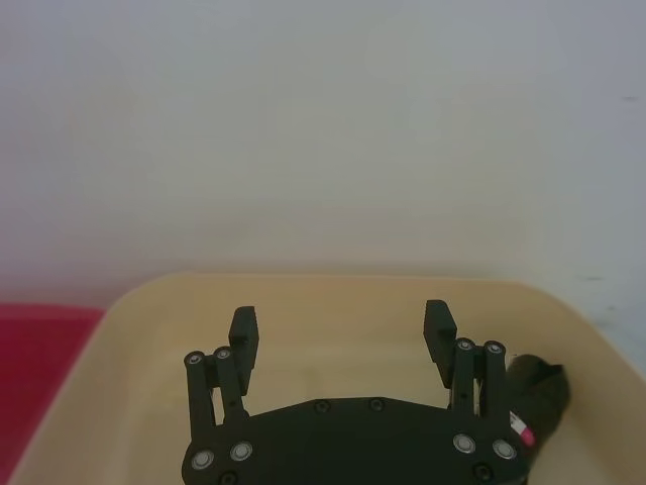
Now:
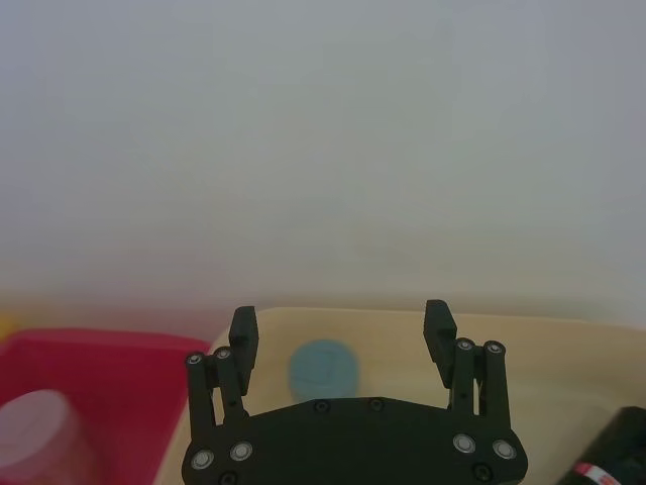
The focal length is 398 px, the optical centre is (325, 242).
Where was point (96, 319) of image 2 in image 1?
out of view
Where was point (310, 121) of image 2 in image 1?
[222, 68]
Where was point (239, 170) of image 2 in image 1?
[143, 117]
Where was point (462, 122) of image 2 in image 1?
[370, 82]
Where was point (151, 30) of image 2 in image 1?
out of view
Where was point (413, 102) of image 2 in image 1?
[325, 57]
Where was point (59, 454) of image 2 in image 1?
out of view
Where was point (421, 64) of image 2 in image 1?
[333, 18]
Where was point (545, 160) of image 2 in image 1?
[442, 125]
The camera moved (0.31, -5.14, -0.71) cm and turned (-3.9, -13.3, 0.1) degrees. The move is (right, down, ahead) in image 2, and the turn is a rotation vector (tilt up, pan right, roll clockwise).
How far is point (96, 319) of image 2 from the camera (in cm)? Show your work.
Match in image 1: out of view, so can't triangulate
Depth ≈ 40.4 cm
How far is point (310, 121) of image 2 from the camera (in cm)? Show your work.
Match in image 1: (222, 68)
Lens distortion: small
With the camera's turn undone = (222, 68) rotated by (3.9, 13.3, -0.1) degrees = (315, 41)
Disparity in y = 41 - 121 = -80 px
Pixels from centre = 41 - 242 = -201 px
Depth = (focal length × move down - pixels from centre × move ahead) / disparity = (398 × (-5.14) - (-201) × (-0.71)) / (-80) = (-2045.72 - 142.71) / (-80) = -2188.43 / (-80) = 27.4 cm
